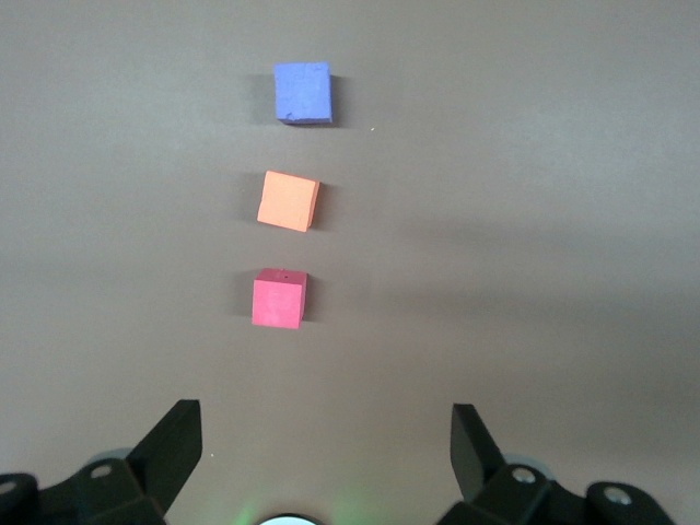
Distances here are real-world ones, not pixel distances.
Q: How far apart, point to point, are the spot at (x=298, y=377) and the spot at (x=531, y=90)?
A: 49.6 centimeters
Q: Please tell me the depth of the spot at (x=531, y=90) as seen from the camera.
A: 52.8 centimeters
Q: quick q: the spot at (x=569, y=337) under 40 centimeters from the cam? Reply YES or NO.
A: NO
